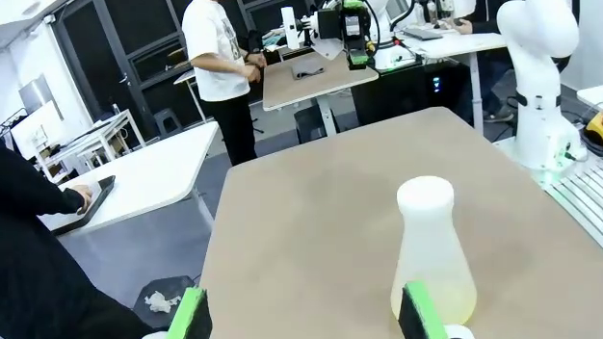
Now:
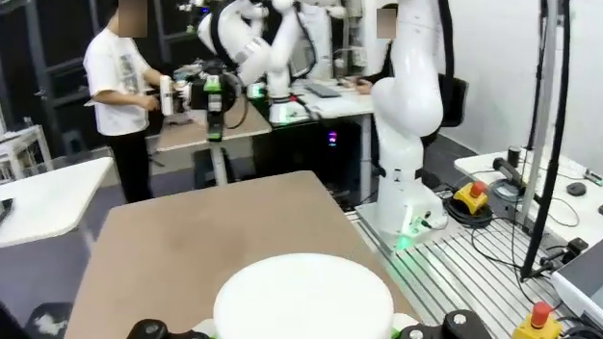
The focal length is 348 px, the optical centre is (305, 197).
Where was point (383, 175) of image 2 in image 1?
[524, 104]
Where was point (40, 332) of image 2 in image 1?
[152, 311]
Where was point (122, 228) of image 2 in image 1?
[246, 185]
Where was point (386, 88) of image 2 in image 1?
[516, 9]
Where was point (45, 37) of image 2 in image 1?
[119, 25]
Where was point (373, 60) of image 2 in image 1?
[460, 2]
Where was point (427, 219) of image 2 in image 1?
[568, 150]
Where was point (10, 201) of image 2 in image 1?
[111, 179]
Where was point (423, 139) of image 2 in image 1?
[558, 62]
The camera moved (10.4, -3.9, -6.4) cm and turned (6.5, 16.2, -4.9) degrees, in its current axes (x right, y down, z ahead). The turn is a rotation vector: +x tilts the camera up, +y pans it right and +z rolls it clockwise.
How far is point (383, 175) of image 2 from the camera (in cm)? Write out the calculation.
Same point in image 1: (524, 104)
Lens distortion: too large to triangulate
Depth ≈ 86.4 cm
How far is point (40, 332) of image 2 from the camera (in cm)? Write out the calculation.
Same point in image 1: (152, 311)
Lens distortion: too large to triangulate
Depth ≈ 96.3 cm
